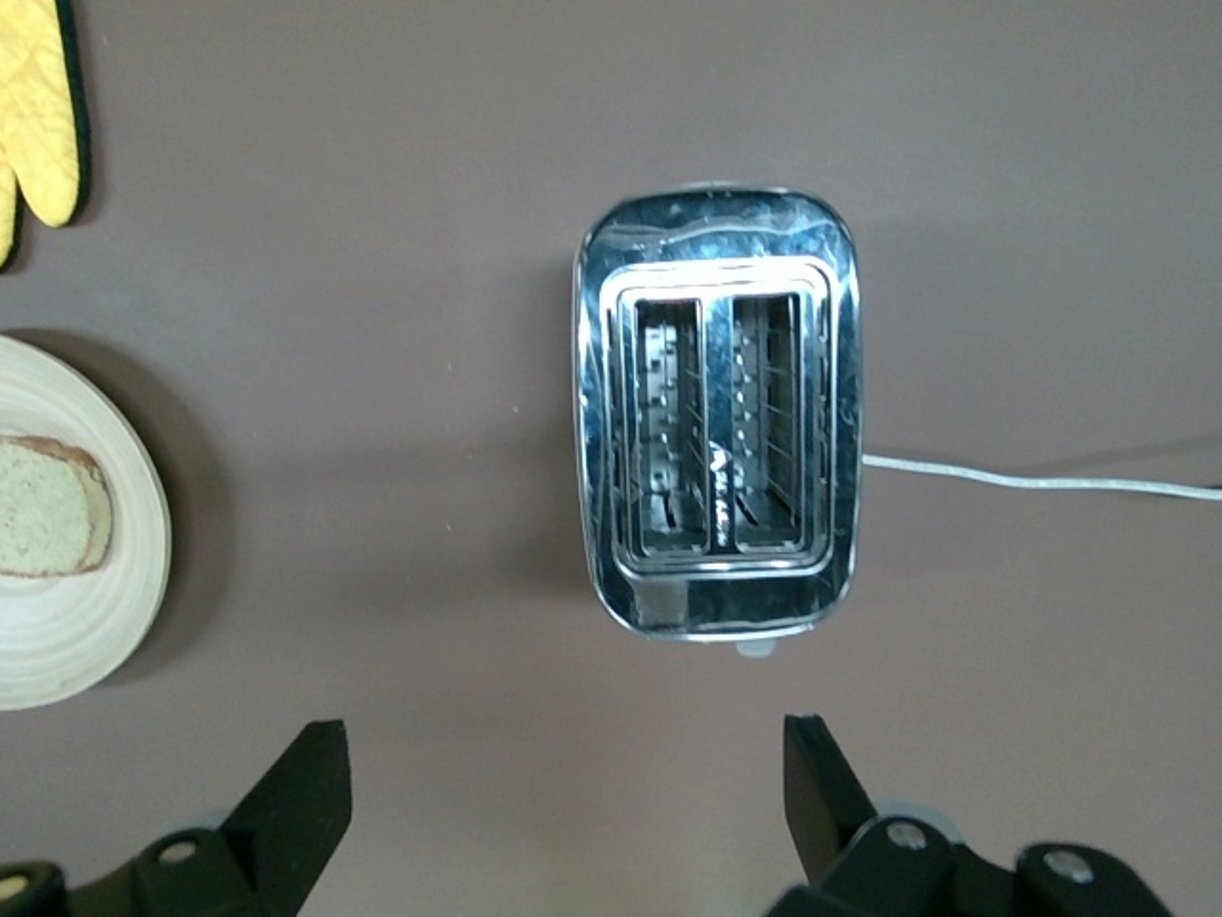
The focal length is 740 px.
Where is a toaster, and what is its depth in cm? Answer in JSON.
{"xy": [718, 413], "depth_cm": 39.8}
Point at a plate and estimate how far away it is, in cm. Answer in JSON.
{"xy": [115, 614], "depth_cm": 58.4}
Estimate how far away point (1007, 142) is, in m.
0.538
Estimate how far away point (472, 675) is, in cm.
61.6
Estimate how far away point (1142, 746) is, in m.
0.610
